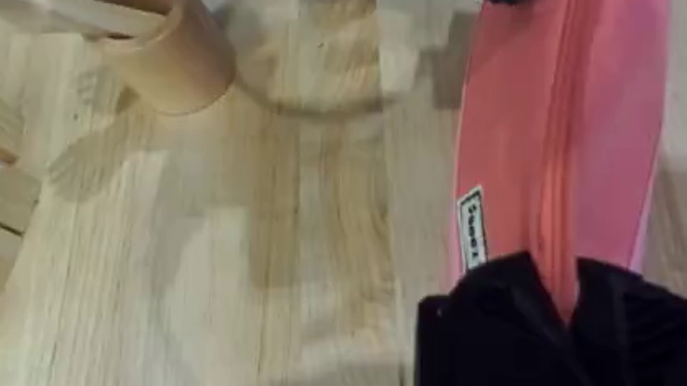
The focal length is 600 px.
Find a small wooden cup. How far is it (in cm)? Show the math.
Location: (173, 63)
Edges: (112, 67), (205, 7)
Span in the image = √((205 - 112)² + (67 - 7)²) = 111 px
True span ≈ 5.4 cm
Distance = focal length × true span / span in the image = 600 × 5.4 / 111 = 29.2 cm
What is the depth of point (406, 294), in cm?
28.1
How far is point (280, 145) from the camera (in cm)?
31.9
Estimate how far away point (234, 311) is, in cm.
28.9
